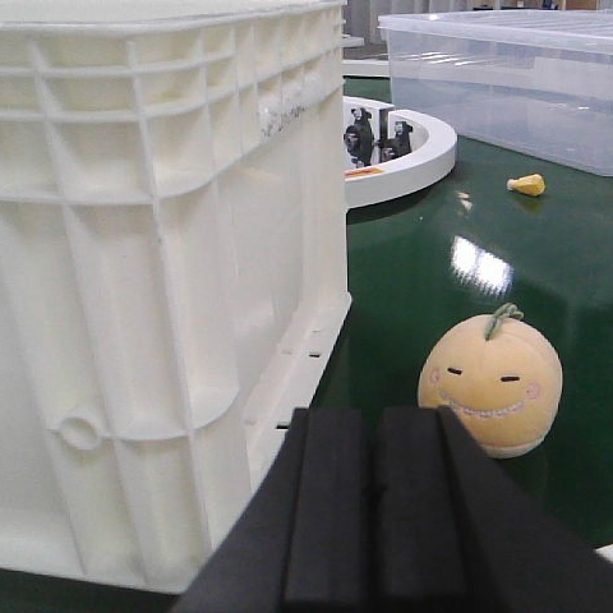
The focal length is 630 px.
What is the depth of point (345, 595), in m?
0.070
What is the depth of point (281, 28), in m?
0.292
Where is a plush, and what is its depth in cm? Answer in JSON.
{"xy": [492, 369], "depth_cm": 33.9}
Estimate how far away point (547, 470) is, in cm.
34.4
